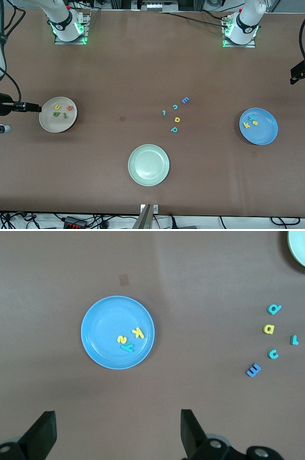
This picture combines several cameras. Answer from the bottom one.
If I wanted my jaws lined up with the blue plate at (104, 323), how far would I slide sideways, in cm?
Left 6.7 centimetres
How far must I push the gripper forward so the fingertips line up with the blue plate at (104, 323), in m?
0.421 metres
